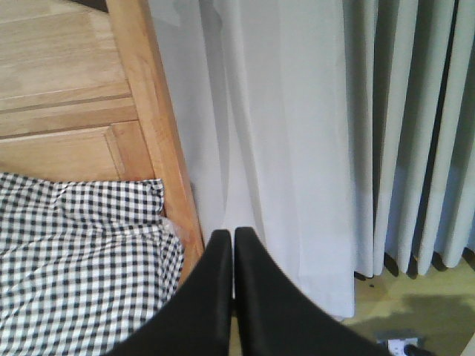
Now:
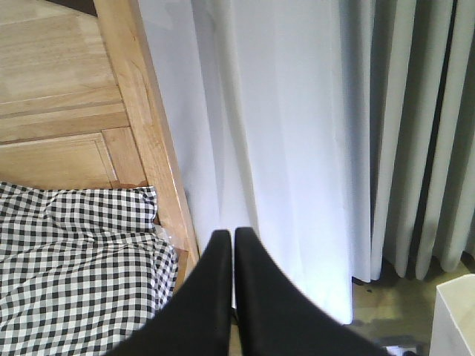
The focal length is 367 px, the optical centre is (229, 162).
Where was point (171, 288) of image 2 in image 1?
[177, 279]
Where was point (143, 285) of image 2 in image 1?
[150, 273]
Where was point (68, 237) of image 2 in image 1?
[78, 228]
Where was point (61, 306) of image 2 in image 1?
[71, 293]
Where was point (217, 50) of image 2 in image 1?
[224, 46]
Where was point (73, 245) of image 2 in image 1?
[83, 236]
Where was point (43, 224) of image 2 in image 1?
[53, 215]
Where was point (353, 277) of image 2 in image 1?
[355, 272]
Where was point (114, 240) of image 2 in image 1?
[122, 231]
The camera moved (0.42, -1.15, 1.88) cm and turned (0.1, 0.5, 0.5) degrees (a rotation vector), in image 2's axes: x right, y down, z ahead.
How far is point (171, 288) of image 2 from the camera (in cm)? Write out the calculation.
Match in image 1: (177, 279)
Lens distortion: small
Without the rotation = (177, 279) rotated by (-0.1, -0.5, -0.5) degrees = (175, 280)
Shift in y = 280 - 288 = -8 px, too small to triangulate
Depth by eye ≈ 78.4 cm
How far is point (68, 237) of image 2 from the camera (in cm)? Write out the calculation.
Match in image 1: (78, 228)
Lens distortion: small
Without the rotation = (78, 228) rotated by (-0.1, -0.5, -0.5) degrees = (75, 230)
Shift in x = 75 - 68 = 7 px, too small to triangulate
Depth by eye ≈ 77.4 cm
